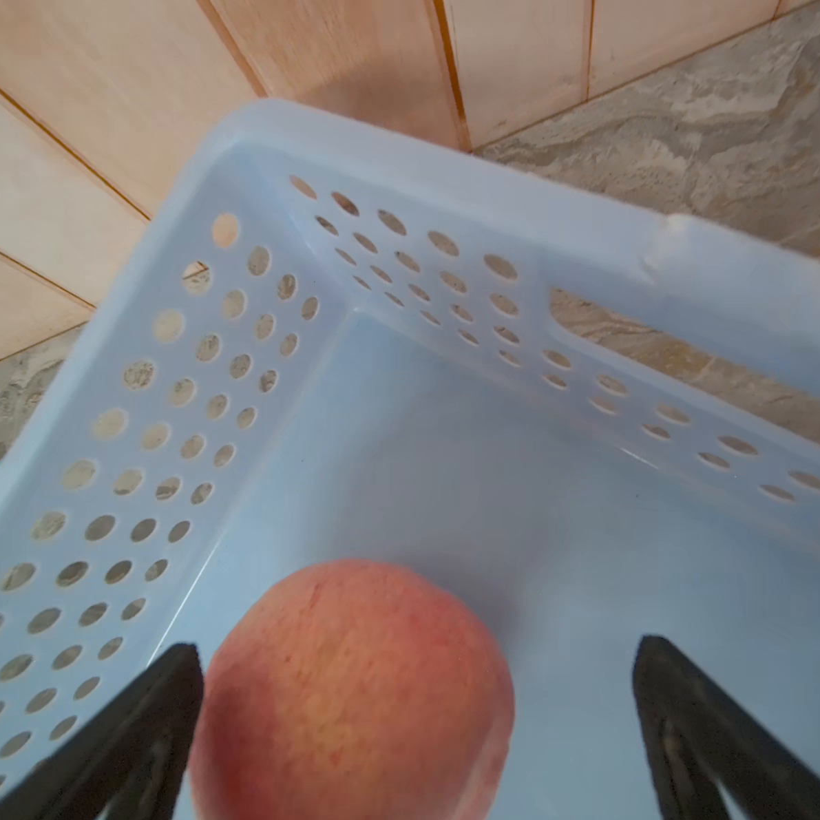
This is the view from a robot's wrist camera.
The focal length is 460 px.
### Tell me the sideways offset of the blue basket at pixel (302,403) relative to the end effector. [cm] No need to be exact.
Left 4 centimetres.

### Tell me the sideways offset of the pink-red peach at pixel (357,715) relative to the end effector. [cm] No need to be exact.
Left 1 centimetre.

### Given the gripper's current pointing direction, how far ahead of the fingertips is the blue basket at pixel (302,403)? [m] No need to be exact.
0.09 metres.

